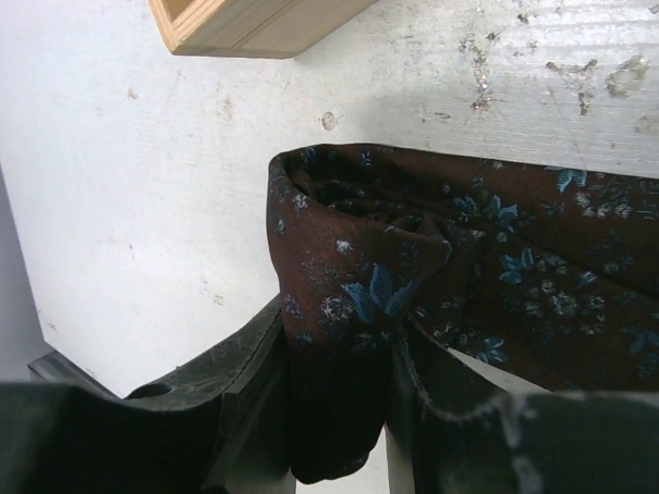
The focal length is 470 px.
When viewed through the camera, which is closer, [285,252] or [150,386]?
[150,386]

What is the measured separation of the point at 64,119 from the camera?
320 mm

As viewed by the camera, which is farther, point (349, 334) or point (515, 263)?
point (515, 263)

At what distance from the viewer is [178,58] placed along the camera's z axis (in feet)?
0.75

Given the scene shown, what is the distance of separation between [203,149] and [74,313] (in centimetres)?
25.6

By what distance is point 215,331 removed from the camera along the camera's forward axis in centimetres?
27.5

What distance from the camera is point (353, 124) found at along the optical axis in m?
0.17

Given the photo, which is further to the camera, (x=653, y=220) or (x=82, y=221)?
(x=82, y=221)

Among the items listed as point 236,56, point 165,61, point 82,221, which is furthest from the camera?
point 82,221

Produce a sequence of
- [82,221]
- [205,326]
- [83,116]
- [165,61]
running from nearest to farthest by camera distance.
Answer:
[165,61]
[205,326]
[83,116]
[82,221]

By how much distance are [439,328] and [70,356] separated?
0.42 m

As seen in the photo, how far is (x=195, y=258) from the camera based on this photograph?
0.872 ft

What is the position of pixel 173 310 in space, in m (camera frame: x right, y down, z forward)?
(-0.096, 0.040, 0.299)

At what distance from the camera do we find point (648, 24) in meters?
0.11

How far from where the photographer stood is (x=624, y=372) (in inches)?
4.74

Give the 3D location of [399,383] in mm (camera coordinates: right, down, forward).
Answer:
(13, 25, 84)

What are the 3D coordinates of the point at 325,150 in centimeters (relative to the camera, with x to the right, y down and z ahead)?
(-0.1, -3.1, 15.5)

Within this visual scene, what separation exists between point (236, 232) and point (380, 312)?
0.15m

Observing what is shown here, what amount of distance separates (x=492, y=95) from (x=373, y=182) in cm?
4.7

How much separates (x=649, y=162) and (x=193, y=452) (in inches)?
4.95

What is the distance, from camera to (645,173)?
0.12 m

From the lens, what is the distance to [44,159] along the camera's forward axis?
35.9 centimetres

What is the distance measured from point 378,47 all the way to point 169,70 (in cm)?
12.3
